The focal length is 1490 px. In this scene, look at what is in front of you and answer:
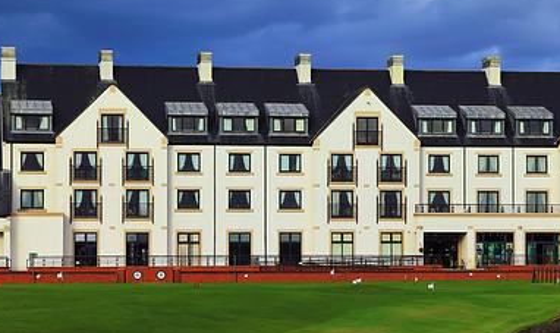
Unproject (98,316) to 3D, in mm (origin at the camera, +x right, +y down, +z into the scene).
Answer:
(-5381, 4465, 45322)

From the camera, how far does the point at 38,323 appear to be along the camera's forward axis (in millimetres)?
41751

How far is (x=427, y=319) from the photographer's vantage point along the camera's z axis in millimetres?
56902

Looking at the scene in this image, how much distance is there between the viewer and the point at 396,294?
72.1 m

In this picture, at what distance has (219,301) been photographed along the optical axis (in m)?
55.4

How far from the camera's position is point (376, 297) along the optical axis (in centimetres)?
6764

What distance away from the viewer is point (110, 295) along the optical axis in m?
56.6

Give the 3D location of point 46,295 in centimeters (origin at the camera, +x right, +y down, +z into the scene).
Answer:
(-832, 461, 5441)

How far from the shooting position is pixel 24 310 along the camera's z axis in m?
46.2

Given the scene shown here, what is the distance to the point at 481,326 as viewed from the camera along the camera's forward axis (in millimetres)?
57478

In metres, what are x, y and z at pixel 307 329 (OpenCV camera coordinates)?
(0.85, 5.07, 46.72)

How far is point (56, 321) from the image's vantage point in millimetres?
42536
